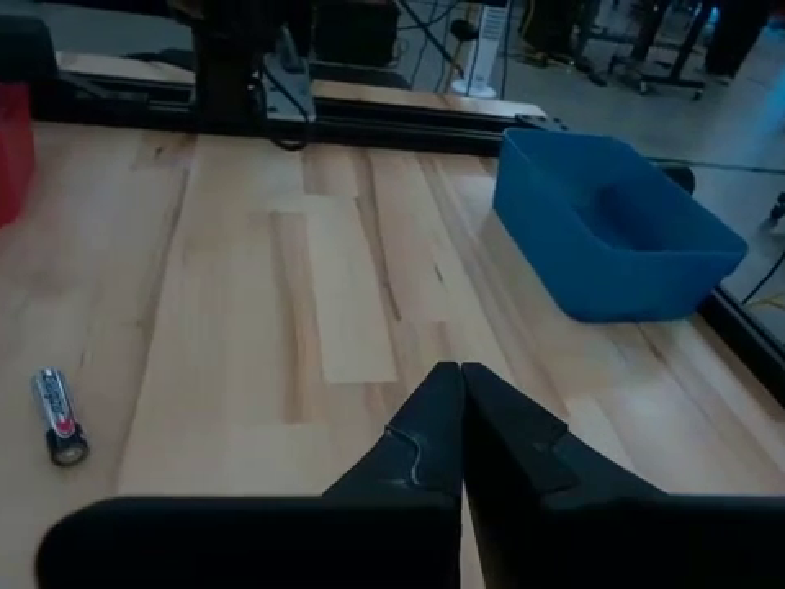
In this image, the battery at (64, 434) sits on the gripper's left.
Along the tool axis, the battery at (64, 434) sits beyond the tool tip by 4 in.
In the end effector frame, the vertical misalignment between the approach axis and the battery at (64, 434) is 3 in down.
